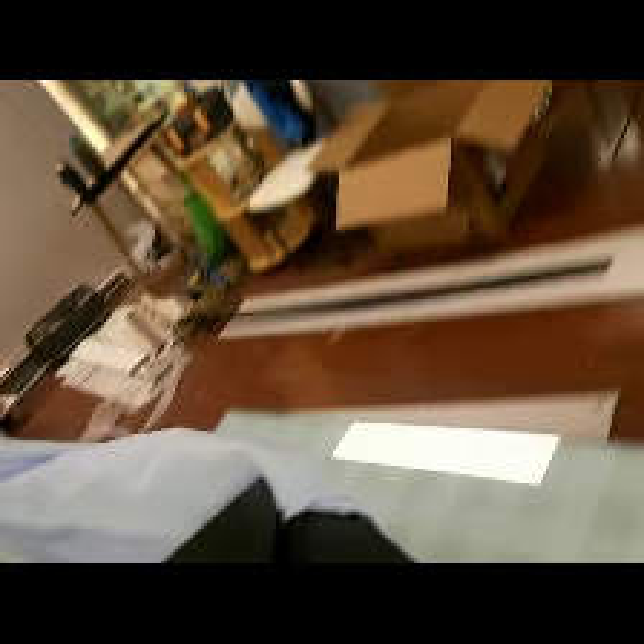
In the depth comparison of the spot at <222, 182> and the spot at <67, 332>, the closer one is the spot at <222, 182>.
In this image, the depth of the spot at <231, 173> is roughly 4 ft.
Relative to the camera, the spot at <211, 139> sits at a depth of 4 ft.
